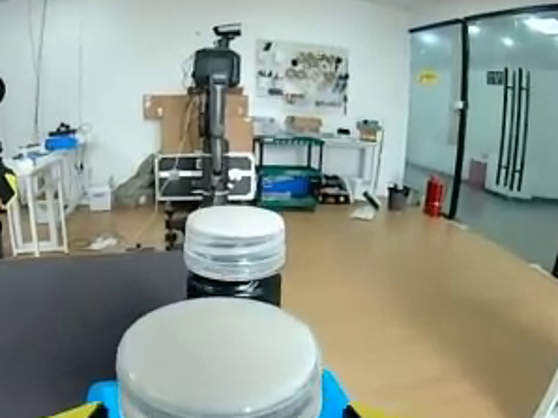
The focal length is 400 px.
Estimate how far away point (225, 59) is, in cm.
226.1
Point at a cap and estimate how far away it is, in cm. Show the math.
Pixel: (220, 373)
Opposite edges: (120, 392), (321, 392)
Span in pixels = 321 - 120 = 201 px
Actual span ≈ 4.0 cm
Distance from the camera = focal length · actual span / span in pixels = 400 · 4.0 / 201 = 8.0 cm
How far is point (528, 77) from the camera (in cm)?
260.7
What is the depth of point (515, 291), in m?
2.27
